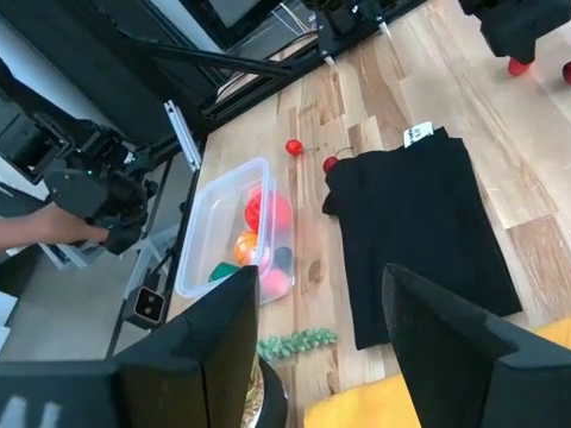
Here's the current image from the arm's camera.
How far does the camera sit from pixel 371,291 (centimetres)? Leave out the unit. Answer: 37.7
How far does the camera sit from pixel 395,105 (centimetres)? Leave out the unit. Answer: 53.9
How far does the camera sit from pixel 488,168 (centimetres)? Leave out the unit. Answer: 39.2
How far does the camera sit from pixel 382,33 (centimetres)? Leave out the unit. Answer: 67.6
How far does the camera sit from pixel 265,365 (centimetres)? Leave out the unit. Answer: 34.4
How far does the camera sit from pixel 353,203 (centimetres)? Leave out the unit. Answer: 44.5
